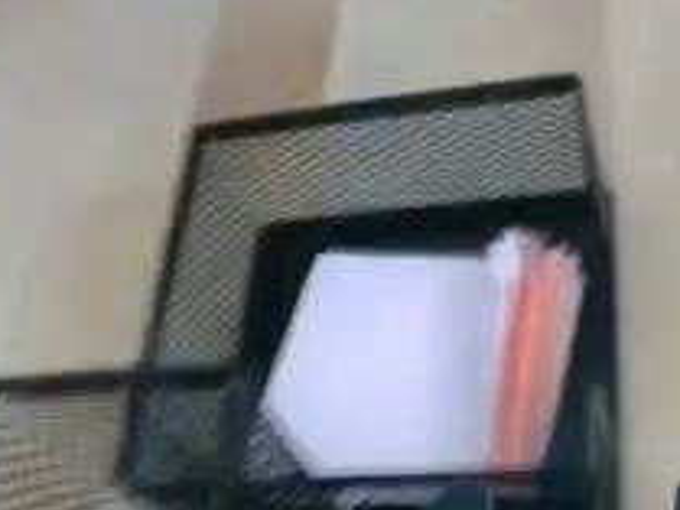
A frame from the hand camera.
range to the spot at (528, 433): 24.5 cm
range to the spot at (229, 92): 37.4 cm
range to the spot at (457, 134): 27.1 cm
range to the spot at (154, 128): 37.6 cm
